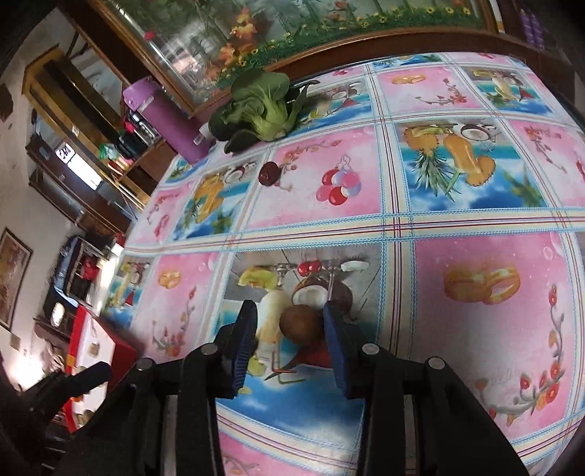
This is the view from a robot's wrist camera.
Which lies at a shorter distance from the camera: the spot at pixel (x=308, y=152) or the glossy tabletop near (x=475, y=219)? The glossy tabletop near (x=475, y=219).
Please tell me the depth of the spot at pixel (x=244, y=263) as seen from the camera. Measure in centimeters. About 18.6 centimeters.
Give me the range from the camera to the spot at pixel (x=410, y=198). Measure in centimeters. About 14.2 centimeters.
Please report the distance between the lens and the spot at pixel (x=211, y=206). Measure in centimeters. About 26.7 centimeters.
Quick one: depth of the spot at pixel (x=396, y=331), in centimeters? About 10.6 centimeters.
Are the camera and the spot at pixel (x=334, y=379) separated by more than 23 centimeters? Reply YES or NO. NO.
